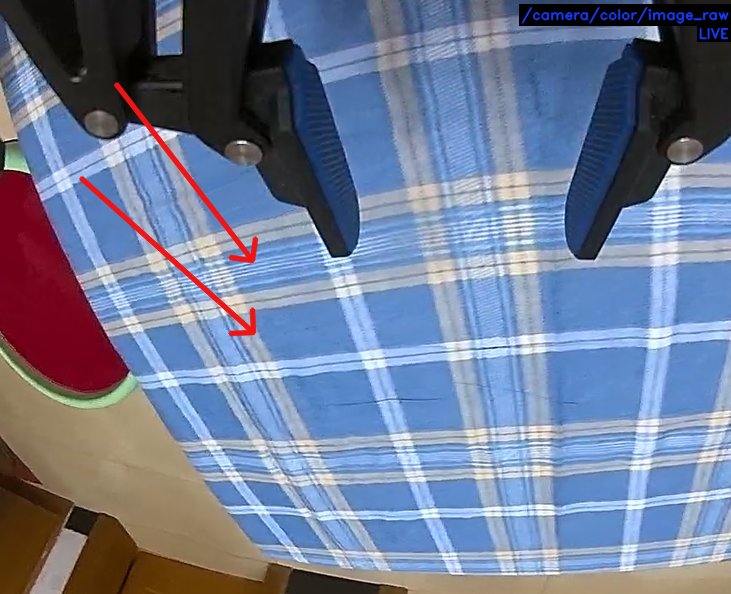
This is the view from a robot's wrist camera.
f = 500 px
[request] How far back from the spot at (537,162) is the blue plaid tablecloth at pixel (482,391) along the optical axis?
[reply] 7 centimeters.
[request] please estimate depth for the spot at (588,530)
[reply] 32 centimeters.
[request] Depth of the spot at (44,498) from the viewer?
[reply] 198 centimeters.
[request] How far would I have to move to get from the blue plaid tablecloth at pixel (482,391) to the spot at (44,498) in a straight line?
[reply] 258 centimeters.
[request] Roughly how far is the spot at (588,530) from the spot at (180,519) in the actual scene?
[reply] 178 centimeters.
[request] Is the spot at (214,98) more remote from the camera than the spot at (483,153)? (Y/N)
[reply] N.
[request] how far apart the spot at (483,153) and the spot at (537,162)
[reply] 2 centimeters.
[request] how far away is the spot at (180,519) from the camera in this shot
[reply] 170 centimeters.
